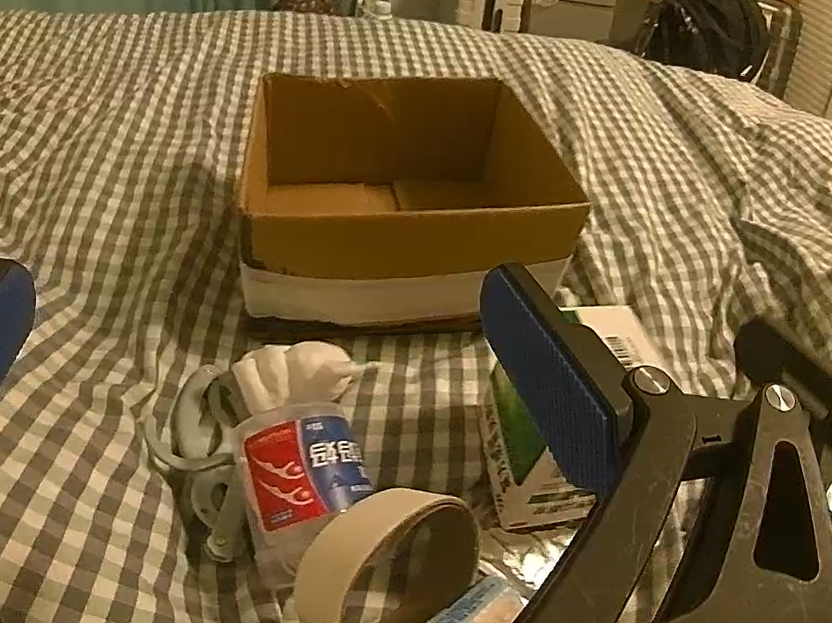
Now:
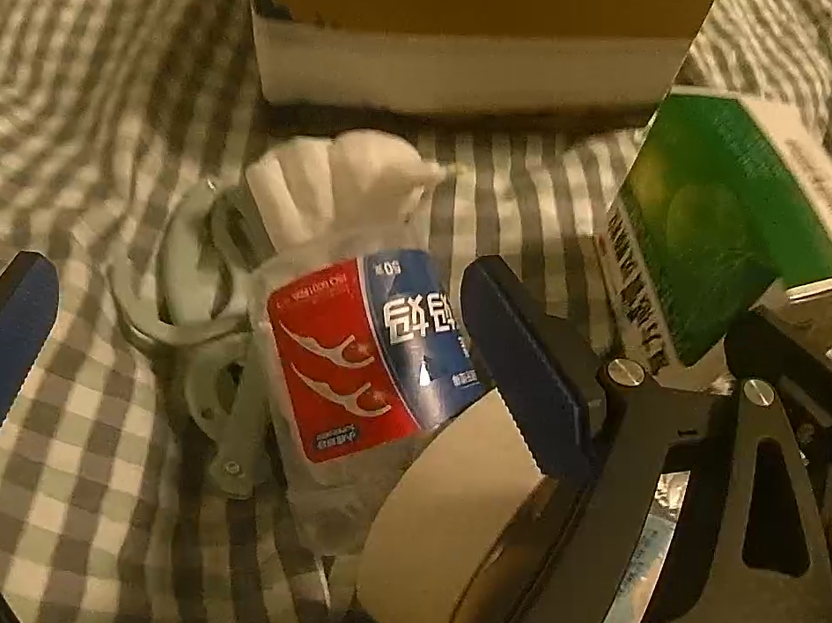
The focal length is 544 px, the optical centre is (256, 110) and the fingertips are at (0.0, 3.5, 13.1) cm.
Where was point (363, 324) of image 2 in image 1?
[298, 455]
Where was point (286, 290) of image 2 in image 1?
[254, 437]
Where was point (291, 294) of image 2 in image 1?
[257, 439]
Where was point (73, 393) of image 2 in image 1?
[126, 492]
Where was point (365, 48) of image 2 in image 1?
[317, 287]
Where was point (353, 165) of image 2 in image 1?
[301, 364]
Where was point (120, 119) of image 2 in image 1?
[146, 326]
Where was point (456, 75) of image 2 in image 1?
[382, 301]
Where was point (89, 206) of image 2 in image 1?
[129, 384]
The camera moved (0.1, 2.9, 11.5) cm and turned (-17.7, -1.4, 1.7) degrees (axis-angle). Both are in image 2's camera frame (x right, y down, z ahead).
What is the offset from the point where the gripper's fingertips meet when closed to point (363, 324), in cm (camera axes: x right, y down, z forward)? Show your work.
In image 1: (298, 455)
Lens distortion: too large to triangulate
Depth ≈ 12.9 cm
Right of the camera ≈ 2.7 cm
Down from the camera ≈ 5.5 cm
From the fingertips = (right, down, depth) - fingertips = (2.7, 5.5, 12.9) - (0.0, 3.5, 13.1) = (2.7, 2.0, -0.2) cm
Would the fingertips close on that exact spot? no
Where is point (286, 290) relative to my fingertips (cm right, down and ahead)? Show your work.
In image 1: (254, 437)
Lens distortion: too large to triangulate
Depth ≈ 14.3 cm
Right of the camera ≈ 0.8 cm
Down from the camera ≈ 5.0 cm
From the fingertips = (right, down, depth) - fingertips = (0.8, 5.0, 14.3) - (0.0, 3.5, 13.1) = (0.8, 1.5, 1.2) cm
Would the fingertips close on that exact spot? maybe
